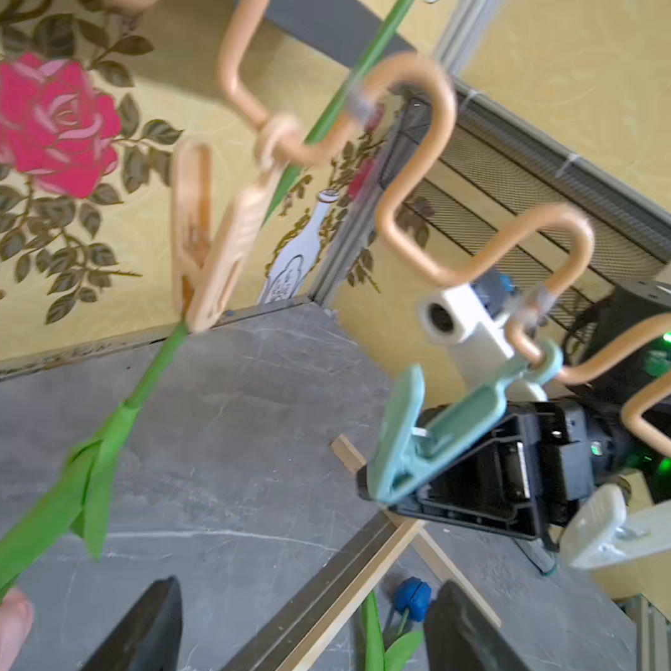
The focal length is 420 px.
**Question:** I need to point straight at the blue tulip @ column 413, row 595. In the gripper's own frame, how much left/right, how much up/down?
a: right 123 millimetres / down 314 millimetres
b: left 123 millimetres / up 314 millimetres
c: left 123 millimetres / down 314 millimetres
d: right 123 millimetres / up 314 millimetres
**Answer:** a: right 123 millimetres / down 314 millimetres

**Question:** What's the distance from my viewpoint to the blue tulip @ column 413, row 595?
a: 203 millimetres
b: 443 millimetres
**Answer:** b: 443 millimetres

